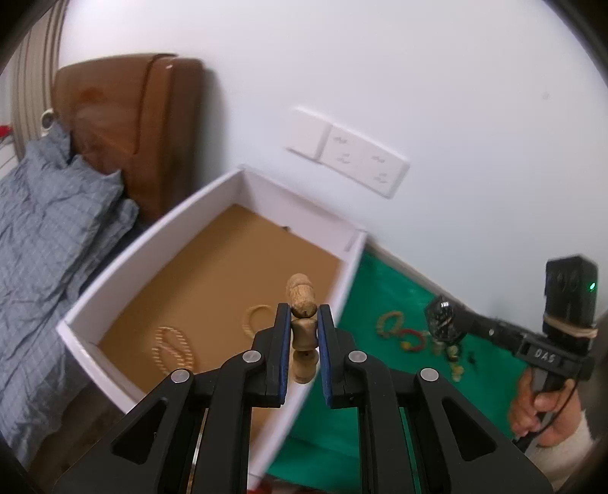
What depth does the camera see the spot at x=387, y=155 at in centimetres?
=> 39.5 cm
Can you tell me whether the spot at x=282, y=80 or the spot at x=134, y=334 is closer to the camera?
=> The spot at x=134, y=334
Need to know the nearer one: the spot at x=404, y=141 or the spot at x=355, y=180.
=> The spot at x=404, y=141
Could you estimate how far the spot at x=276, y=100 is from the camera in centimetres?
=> 41.8 cm
